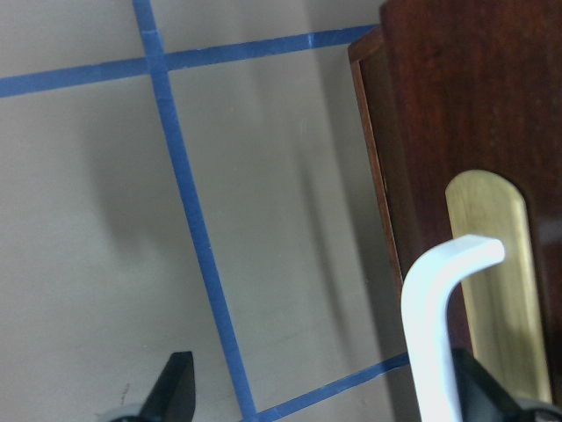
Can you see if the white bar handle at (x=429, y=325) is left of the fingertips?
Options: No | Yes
No
